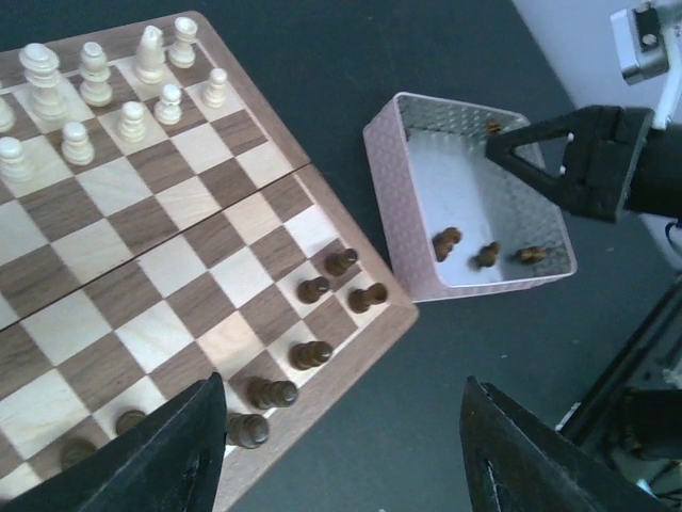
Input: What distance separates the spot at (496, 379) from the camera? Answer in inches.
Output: 14 in.
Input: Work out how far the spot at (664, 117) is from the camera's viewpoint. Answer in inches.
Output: 9 in.
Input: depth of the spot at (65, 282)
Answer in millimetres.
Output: 220 mm.
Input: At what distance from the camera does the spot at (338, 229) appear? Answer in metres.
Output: 0.31 m.
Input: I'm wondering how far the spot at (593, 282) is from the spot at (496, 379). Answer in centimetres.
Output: 20 cm.
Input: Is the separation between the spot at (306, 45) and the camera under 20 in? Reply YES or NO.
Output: YES.
